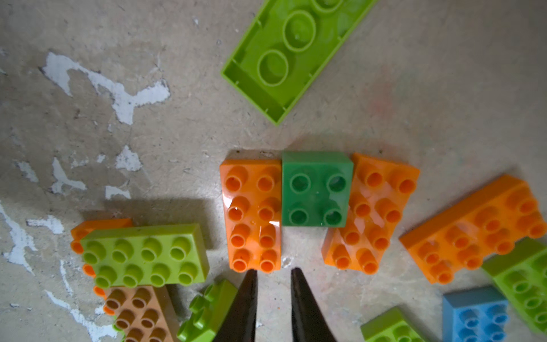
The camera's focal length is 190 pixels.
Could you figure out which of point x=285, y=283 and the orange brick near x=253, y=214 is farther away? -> point x=285, y=283
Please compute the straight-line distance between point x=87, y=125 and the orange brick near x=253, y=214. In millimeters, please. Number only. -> 99
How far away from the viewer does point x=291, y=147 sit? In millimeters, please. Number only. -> 103
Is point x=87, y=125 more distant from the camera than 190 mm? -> no
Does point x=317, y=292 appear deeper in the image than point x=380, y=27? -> yes
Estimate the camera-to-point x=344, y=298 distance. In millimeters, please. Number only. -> 136
